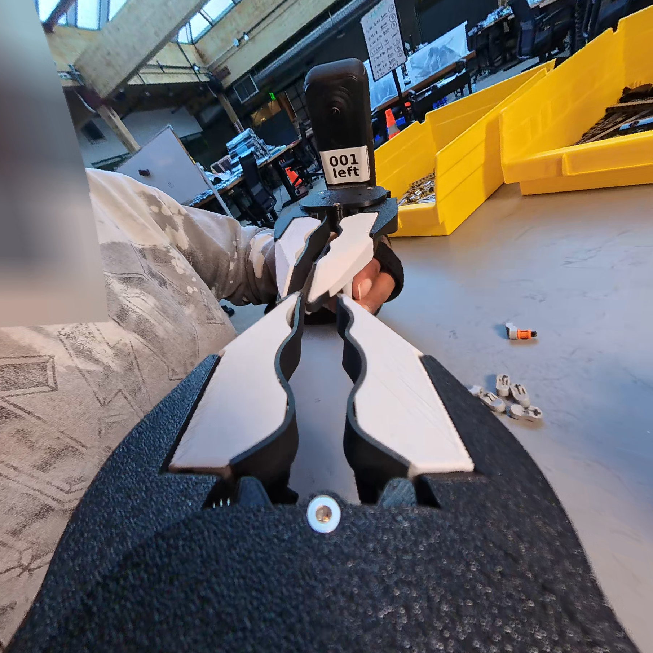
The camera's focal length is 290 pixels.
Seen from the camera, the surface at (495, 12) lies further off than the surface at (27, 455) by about 4337 mm.
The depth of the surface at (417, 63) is 2265 mm.
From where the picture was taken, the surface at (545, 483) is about 61 mm away.
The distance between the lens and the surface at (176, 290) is 310 mm.
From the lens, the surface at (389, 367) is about 91 mm away.
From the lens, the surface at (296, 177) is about 4970 mm away.
